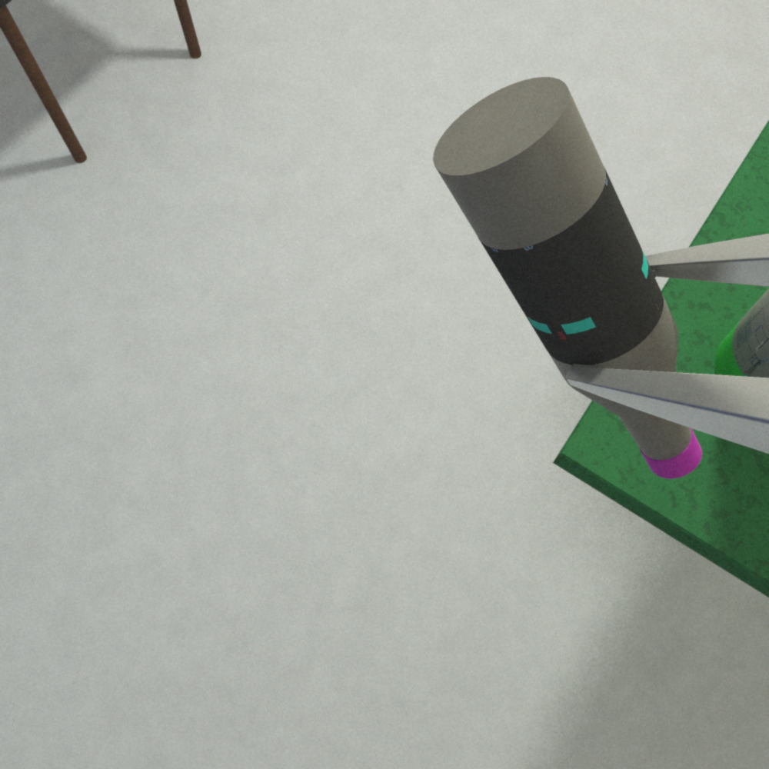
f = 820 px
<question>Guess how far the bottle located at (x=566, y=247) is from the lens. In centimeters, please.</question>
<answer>33.6 centimeters.</answer>
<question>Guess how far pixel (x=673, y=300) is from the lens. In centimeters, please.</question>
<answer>76.0 centimeters.</answer>
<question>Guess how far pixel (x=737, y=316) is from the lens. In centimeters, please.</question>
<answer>75.4 centimeters.</answer>
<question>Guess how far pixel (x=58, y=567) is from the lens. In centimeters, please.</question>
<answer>150.8 centimeters.</answer>
